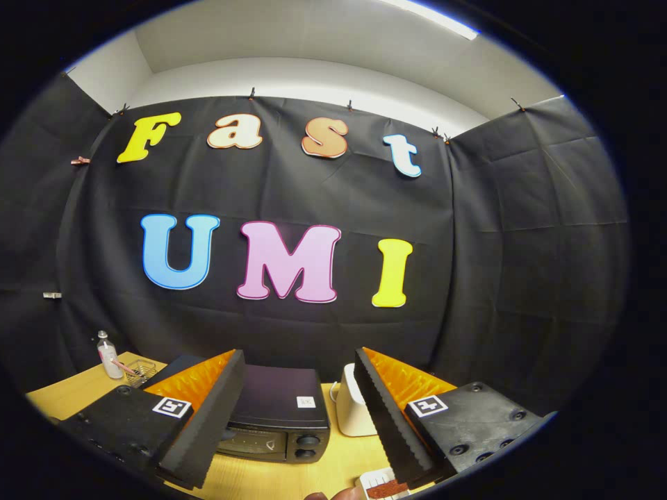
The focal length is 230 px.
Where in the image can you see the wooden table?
(71,393)

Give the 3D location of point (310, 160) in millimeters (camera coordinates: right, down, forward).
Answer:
(-82, -410, 844)

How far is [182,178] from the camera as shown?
0.699m

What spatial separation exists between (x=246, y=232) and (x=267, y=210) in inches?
4.66

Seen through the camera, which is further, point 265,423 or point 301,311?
point 301,311

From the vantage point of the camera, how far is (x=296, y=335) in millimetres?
751

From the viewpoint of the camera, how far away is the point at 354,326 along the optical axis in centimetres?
80.9

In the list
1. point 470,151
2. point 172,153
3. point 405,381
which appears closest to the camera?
point 405,381

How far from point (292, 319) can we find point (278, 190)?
21.23 inches

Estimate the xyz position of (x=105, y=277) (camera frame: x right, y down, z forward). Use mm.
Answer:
(-886, 114, 550)

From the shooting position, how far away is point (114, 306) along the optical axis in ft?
1.803

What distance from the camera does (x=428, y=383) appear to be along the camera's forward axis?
0.087m

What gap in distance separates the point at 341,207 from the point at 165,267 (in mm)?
708

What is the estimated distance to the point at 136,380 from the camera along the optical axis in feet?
1.179

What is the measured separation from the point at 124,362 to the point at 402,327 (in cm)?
110.9

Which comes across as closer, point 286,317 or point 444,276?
point 286,317

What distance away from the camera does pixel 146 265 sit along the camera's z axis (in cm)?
63.3

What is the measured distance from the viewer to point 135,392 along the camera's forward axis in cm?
4.7
